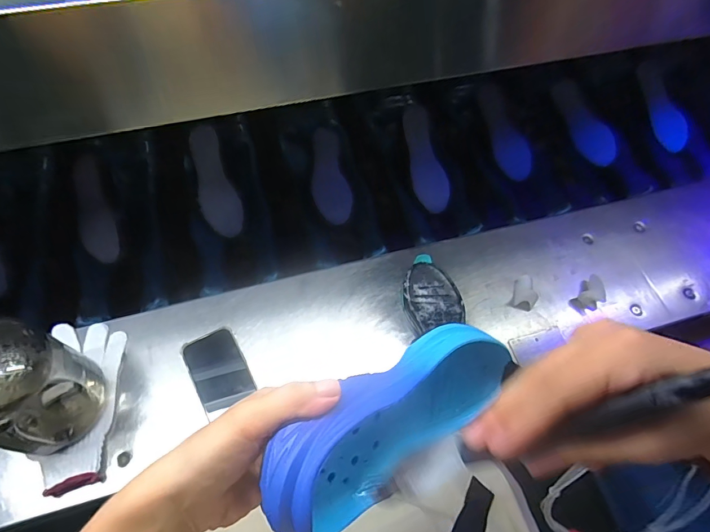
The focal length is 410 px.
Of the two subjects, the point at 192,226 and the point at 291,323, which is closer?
the point at 291,323

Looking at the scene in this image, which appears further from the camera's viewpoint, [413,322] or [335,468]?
[413,322]

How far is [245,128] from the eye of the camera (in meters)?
0.855

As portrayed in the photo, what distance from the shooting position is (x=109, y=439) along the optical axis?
1.608 feet

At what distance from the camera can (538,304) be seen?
25.11 inches

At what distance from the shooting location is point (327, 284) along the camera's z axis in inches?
24.57

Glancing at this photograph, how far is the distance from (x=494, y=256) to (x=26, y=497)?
0.718 m

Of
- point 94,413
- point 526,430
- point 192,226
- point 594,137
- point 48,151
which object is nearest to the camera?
point 526,430

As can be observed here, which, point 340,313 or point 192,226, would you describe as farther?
point 192,226

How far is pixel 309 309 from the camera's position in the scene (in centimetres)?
60.1

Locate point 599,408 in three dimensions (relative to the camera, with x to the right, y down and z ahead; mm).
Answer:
(105, 62, 173)

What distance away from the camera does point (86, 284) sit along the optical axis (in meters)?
0.640

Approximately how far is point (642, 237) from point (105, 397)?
35.45 inches

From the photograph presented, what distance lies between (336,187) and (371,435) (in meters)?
0.540

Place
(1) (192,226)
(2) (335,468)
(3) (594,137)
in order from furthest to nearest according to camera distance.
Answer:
(3) (594,137), (1) (192,226), (2) (335,468)

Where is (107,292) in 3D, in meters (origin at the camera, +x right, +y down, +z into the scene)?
(-0.402, 0.044, 0.646)

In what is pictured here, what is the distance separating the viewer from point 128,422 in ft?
1.661

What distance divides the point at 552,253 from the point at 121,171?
2.559ft

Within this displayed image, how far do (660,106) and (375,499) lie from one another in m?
1.110

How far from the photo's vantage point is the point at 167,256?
27.66 inches

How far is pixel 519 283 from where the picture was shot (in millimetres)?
653

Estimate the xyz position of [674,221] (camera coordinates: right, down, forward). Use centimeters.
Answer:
(59.7, -8.1, 78.1)

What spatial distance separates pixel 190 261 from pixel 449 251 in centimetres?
45.0
